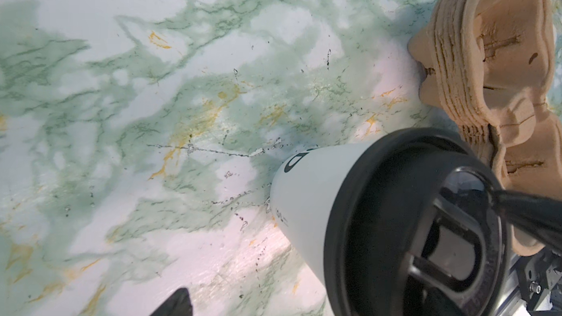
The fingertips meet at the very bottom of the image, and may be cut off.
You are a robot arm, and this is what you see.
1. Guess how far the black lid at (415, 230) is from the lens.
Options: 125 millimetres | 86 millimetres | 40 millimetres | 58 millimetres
86 millimetres
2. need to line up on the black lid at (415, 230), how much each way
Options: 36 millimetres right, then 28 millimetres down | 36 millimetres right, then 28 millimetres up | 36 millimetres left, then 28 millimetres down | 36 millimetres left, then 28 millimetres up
36 millimetres right, then 28 millimetres up
